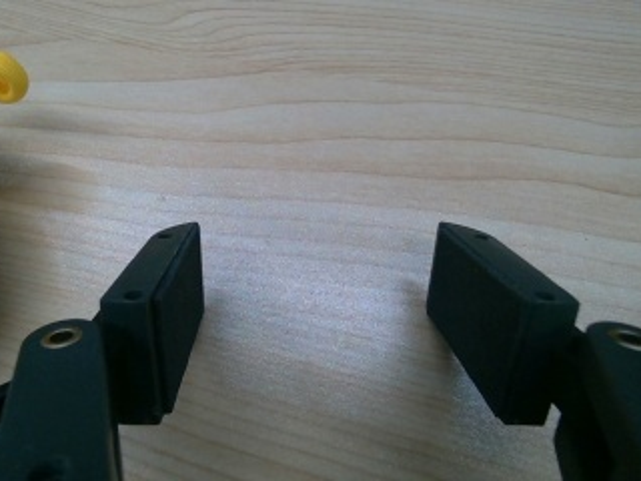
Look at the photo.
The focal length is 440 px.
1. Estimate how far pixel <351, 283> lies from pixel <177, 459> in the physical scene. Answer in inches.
2.3 in
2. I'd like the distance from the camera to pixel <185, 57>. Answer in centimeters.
15.2 cm
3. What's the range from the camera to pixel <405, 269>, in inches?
4.7 in
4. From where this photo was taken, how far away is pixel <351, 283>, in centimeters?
11.6 cm
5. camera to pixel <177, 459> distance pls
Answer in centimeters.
9.4 cm
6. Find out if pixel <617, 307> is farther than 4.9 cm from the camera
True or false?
True
